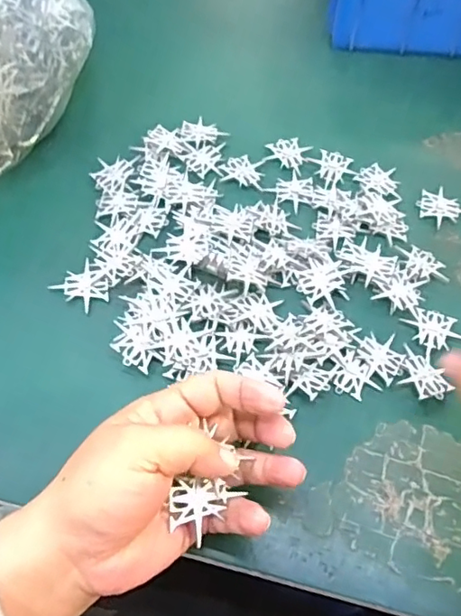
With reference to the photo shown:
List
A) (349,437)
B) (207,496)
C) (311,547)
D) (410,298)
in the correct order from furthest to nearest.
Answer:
(410,298)
(349,437)
(311,547)
(207,496)

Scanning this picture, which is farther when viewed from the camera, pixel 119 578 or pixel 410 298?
pixel 410 298

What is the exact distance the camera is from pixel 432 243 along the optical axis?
394 mm

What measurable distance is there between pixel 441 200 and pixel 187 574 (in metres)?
0.33

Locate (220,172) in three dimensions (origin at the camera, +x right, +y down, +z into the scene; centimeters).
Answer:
(-0.8, -10.5, 42.2)

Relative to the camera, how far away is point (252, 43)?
514 mm

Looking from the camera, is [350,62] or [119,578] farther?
[350,62]

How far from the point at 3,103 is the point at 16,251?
0.10 metres

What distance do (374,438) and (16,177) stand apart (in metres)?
0.33

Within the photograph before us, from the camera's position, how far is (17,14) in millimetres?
383

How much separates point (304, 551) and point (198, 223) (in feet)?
0.74

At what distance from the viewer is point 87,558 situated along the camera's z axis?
23.0cm

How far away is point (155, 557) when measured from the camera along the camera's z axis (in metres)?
0.25

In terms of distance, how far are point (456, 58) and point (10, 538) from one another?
51.9 centimetres

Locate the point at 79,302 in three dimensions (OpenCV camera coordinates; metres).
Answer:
(-0.100, -0.004, 0.364)

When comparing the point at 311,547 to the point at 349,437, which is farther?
the point at 349,437

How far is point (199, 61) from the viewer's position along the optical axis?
49.4 centimetres

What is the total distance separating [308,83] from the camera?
484 millimetres

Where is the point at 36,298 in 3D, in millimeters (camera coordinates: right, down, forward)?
(-129, -6, 365)

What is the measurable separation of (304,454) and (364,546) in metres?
0.06

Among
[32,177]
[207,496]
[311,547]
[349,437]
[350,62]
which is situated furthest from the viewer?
[350,62]

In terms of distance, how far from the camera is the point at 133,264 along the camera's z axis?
1.230 feet

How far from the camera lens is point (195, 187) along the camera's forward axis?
1.334ft
